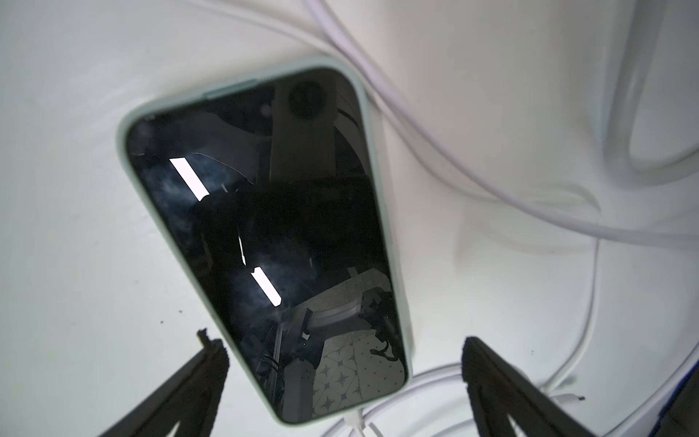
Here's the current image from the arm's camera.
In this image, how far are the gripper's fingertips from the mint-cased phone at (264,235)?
Distance is 5.3 centimeters.
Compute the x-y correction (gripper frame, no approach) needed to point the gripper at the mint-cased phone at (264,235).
Move the gripper 3.1 centimeters to the left and 3.9 centimeters up.
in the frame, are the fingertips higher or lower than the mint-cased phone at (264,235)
The fingertips are lower in the frame.
